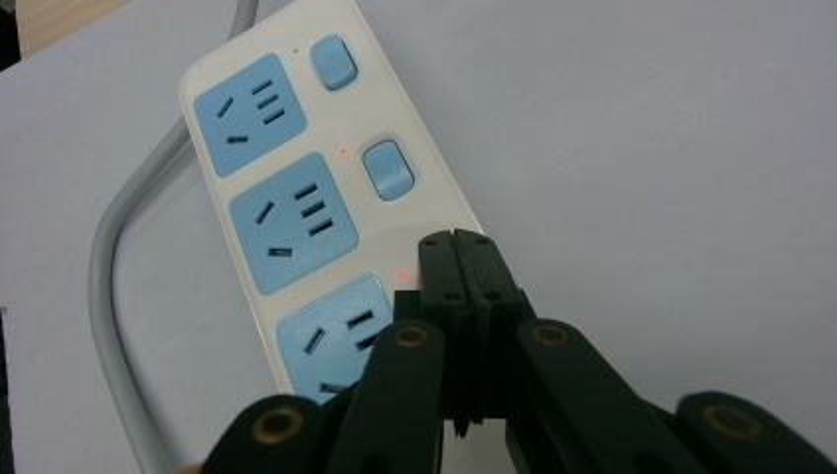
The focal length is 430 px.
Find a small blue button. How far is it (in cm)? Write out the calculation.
Location: (332, 60)
Edges: (317, 70), (350, 54)
Size in pixels = sqrt((350 - 317)^2 + (70 - 54)^2) = 37 px
True size: about 1.2 cm
Distance = focal length * true size / size in pixels = 430 * 1.2 / 37 = 13.9 cm
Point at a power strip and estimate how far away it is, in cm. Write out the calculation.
Location: (332, 184)
Edges: (230, 245), (428, 135)
Size in pixels = sqrt((428 - 230)^2 + (245 - 135)^2) = 227 px
True size: about 6.9 cm
Distance = focal length * true size / size in pixels = 430 * 6.9 / 227 = 13.1 cm
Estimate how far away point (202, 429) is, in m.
0.151
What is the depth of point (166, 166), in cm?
18.1
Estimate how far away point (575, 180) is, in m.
0.141
